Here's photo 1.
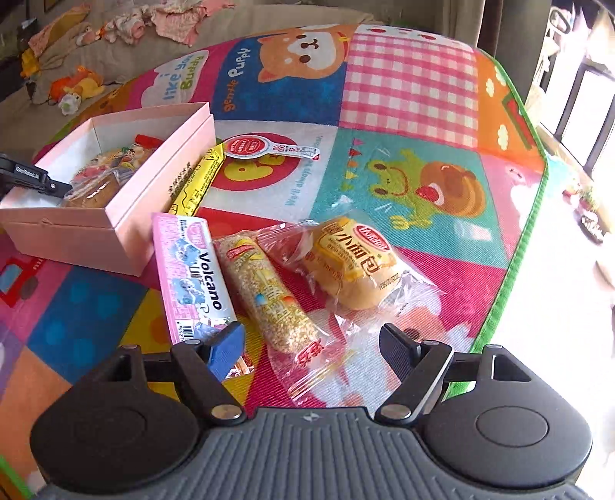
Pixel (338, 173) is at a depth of 30.4 cm.
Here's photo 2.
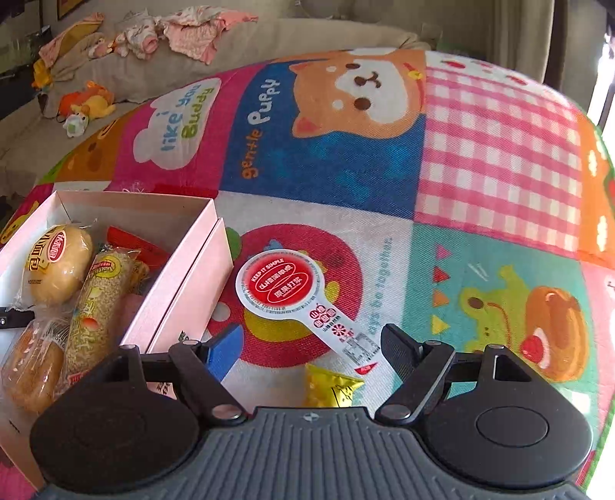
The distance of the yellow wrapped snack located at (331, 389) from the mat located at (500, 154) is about 25.7 cm.
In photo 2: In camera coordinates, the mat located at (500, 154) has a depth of 22.3 cm.
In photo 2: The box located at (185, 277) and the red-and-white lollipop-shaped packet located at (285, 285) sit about 6.9 cm from each other.
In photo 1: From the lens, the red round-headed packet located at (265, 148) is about 30.7 cm away.
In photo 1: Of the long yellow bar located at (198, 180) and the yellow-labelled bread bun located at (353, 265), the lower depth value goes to the yellow-labelled bread bun.
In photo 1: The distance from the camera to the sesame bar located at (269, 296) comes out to 16.5 cm.
